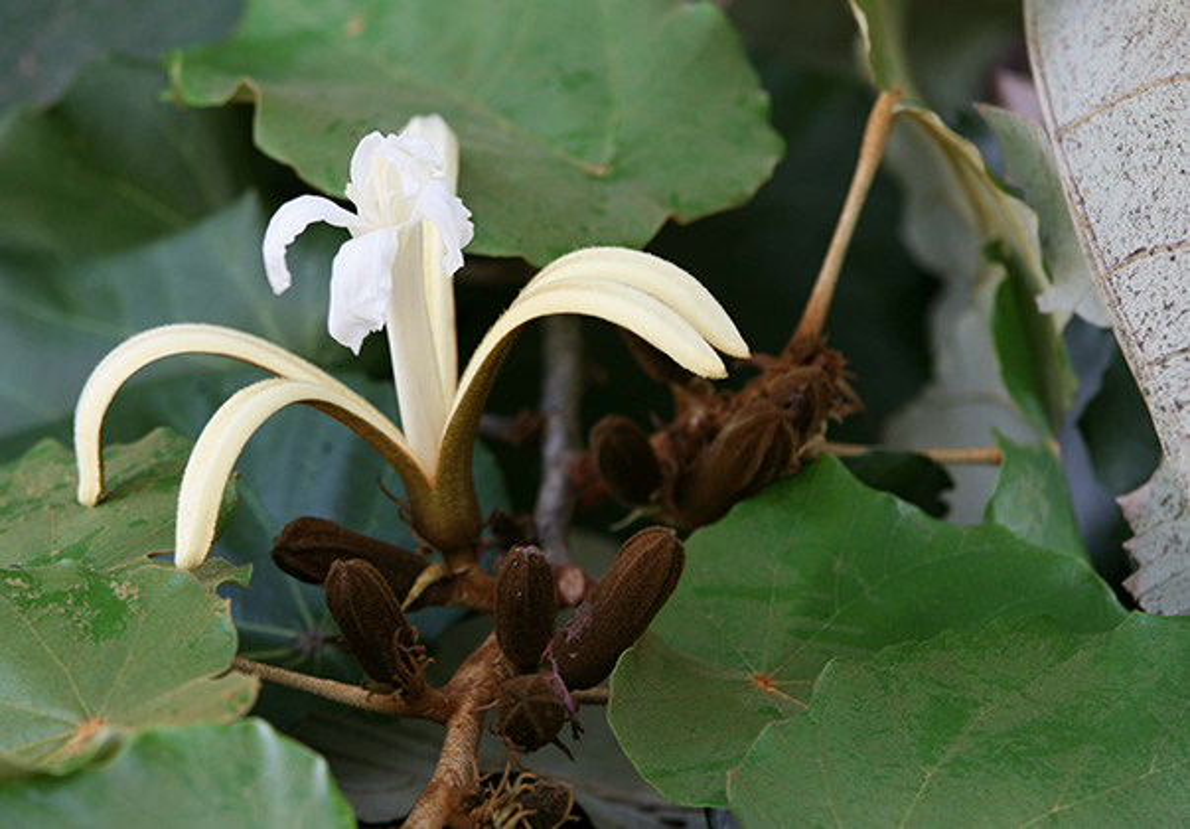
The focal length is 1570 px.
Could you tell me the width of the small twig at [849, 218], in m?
0.004m.
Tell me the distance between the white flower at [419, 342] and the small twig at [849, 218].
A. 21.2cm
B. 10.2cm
B.
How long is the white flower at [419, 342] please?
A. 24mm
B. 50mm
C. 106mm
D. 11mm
C.
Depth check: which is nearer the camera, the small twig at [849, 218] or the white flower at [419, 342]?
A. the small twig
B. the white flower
B.
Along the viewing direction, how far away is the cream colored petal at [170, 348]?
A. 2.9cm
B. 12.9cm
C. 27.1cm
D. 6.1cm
C.
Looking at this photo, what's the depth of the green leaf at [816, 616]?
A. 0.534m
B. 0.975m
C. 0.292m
C.
